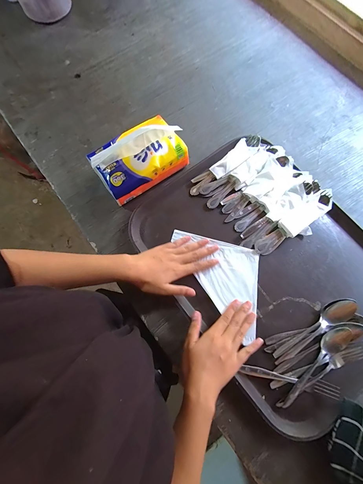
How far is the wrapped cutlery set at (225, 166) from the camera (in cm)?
48.8
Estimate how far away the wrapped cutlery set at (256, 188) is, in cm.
46.8
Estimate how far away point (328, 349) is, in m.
0.368
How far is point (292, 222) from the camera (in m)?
0.427
